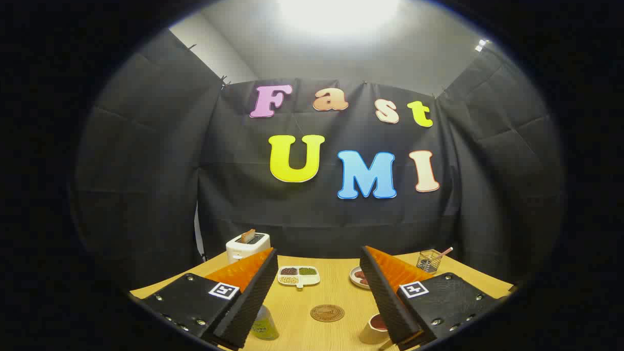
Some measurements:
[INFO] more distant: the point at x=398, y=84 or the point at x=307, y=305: the point at x=398, y=84
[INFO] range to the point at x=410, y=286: 57 mm
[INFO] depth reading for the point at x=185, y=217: 690 mm
